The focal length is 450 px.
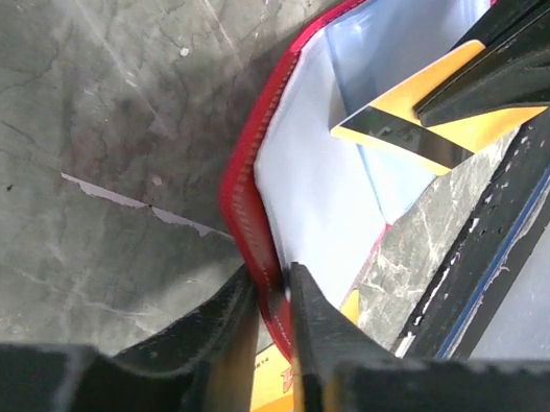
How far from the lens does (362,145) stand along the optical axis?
0.545ft

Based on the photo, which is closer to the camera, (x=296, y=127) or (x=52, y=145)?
(x=52, y=145)

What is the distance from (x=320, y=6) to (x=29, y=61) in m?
0.086

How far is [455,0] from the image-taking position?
0.531 feet

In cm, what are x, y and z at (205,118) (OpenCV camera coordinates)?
(-2.0, -2.5, 13.3)

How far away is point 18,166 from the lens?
0.108m

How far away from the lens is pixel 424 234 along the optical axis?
0.240 m

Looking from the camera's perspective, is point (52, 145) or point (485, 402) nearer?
point (485, 402)

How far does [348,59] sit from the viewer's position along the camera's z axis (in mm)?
153

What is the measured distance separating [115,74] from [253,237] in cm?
5.7

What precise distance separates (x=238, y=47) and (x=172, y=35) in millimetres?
20

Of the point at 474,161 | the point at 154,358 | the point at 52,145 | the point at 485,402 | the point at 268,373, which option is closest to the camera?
the point at 485,402

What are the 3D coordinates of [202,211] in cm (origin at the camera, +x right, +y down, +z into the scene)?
(-2.3, 0.2, 14.5)

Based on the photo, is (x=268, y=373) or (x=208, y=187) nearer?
(x=208, y=187)

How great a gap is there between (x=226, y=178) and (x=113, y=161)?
0.031 m

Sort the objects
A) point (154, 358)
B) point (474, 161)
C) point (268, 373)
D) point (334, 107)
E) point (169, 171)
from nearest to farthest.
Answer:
1. point (154, 358)
2. point (169, 171)
3. point (334, 107)
4. point (268, 373)
5. point (474, 161)

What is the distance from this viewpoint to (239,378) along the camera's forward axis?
0.090 metres

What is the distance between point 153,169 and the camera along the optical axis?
0.130 m

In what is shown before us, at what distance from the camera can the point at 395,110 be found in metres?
0.152

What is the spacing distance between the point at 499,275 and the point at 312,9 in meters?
0.263

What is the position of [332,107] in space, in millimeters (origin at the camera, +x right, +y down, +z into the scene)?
(20, -34, 156)

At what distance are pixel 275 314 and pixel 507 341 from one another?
0.360 m

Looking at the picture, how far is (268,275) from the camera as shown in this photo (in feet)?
0.454
